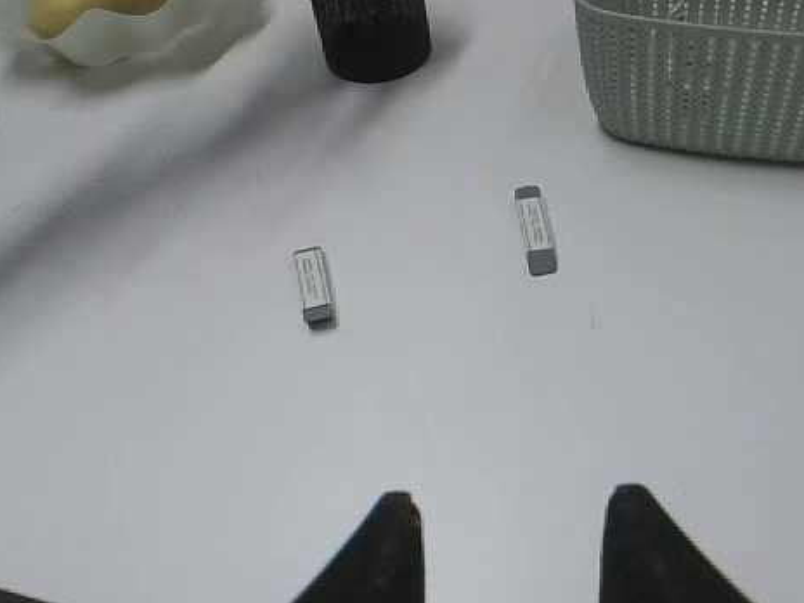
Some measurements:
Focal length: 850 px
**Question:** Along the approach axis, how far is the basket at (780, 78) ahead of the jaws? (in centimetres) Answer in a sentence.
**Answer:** The along-axis distance from the fingertips to the basket at (780, 78) works out to 36.7 cm.

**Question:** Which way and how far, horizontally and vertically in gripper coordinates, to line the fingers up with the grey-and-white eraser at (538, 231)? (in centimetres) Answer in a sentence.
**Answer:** Aligning the claw with the grey-and-white eraser at (538, 231) in the gripper frame takes 1.9 cm right and 4.3 cm down.

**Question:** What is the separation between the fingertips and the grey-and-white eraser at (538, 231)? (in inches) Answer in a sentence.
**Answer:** The distance from the fingertips to the grey-and-white eraser at (538, 231) is 13.9 in.

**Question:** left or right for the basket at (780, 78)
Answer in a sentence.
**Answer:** The lateral correction needed for the basket at (780, 78) is to the right.

